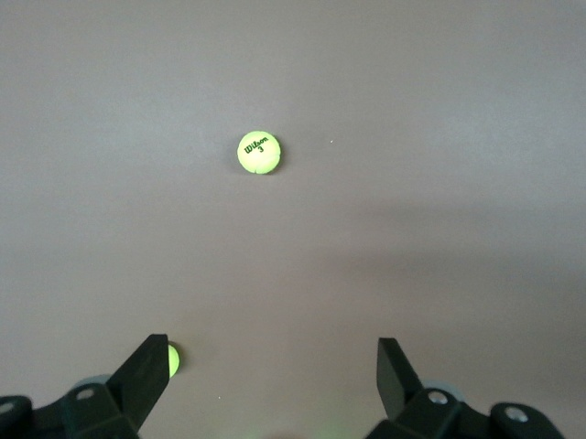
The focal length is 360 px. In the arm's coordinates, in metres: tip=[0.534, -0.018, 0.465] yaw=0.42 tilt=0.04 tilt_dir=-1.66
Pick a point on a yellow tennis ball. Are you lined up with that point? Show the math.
Yellow tennis ball: at (259, 150)
Going straight down, the gripper lands at: (295, 225)
Gap right in the picture ~ -0.051 m
Gap up in the picture ~ 0.128 m
Picture right, in the arm's axes = (cos(yaw), sin(yaw)) = (cos(0.42), sin(0.42)) = (0.913, 0.408)
Picture up, in the arm's axes = (-sin(yaw), cos(yaw)) = (-0.408, 0.913)
Move = gap right * picture right + gap up * picture up = -0.051 * (0.913, 0.408) + 0.128 * (-0.408, 0.913) = (-0.099, 0.096) m
New position = tip + move = (0.534, -0.018) + (-0.099, 0.096) = (0.435, 0.078) m
Length of the move = sqrt((-0.099)**2 + 0.096**2) = 0.138 m
Lined up (within 0.02 m)? 0.138 >= 0.02, so no
